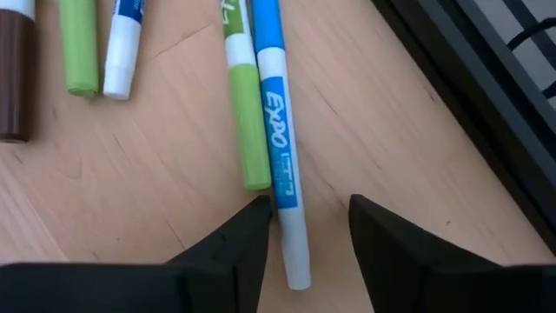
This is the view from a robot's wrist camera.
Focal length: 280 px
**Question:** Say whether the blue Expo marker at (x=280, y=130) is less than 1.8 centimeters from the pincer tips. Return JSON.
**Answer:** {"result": false}

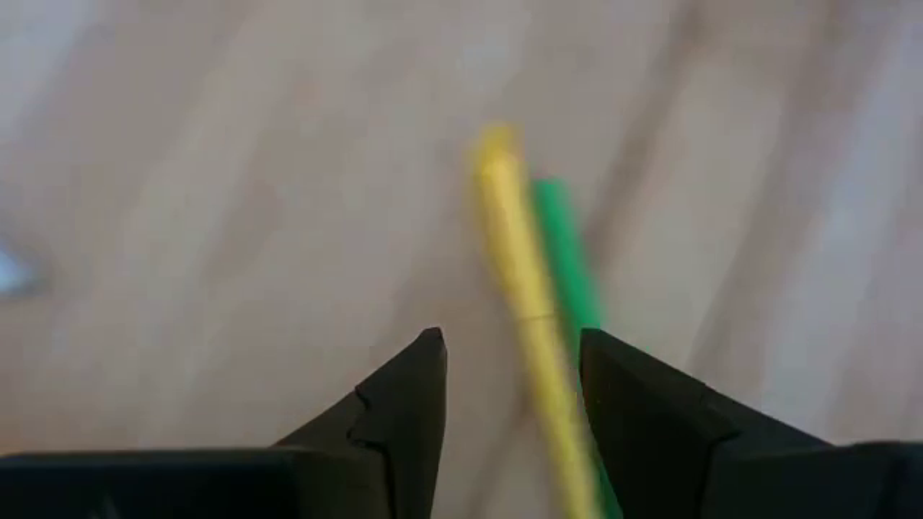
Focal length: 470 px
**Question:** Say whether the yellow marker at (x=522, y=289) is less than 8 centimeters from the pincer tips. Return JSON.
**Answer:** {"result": true}

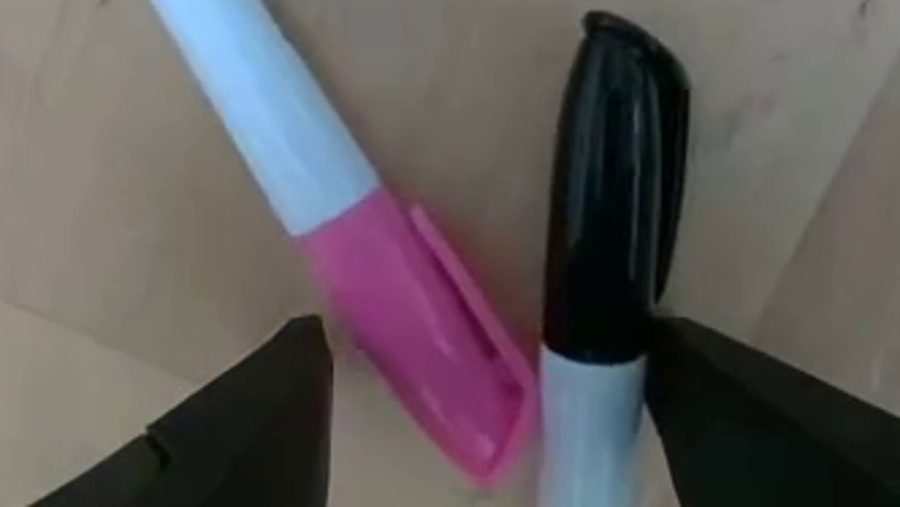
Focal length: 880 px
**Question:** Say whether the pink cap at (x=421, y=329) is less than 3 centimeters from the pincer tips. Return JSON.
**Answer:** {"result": true}

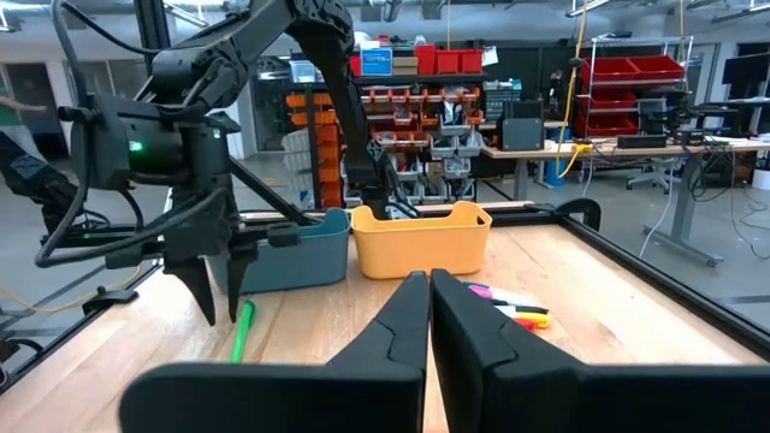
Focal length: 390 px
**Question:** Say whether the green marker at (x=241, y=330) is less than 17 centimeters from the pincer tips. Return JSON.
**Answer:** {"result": false}

